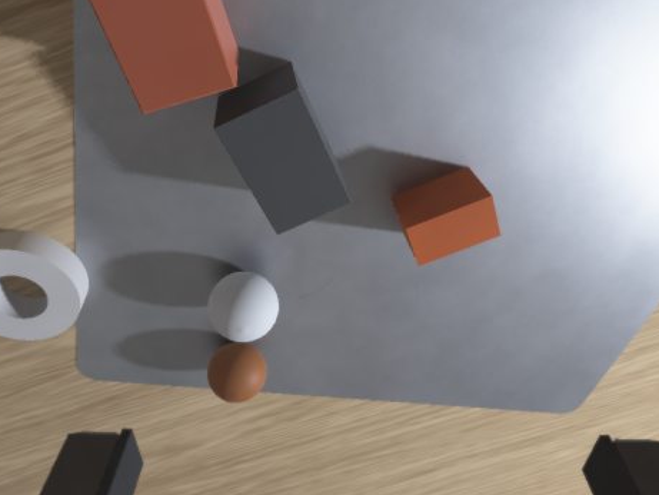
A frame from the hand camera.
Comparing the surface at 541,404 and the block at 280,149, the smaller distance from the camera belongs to the block at 280,149.
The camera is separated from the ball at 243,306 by 11.5 inches.
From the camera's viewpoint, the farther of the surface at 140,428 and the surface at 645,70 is the surface at 140,428.
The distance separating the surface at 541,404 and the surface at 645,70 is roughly 11.1 inches.
